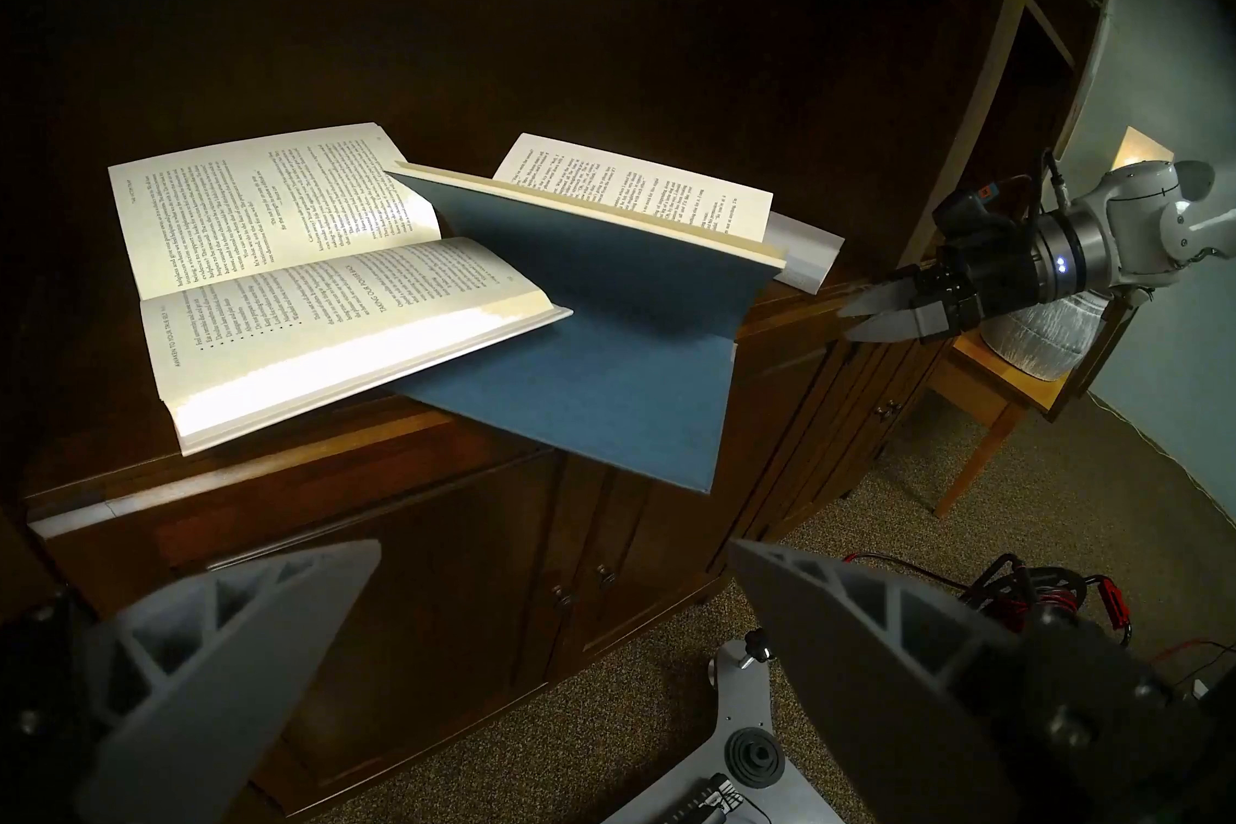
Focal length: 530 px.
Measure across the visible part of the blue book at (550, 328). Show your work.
Actual size ≈ 14.0 cm
Edge pixels: (519, 434), (588, 203)
Size in pixels = √((588 − 519)² + (434 − 203)²) = 241 px
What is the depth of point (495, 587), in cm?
52.3
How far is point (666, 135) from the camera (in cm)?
69.3
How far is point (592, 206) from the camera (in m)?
0.286
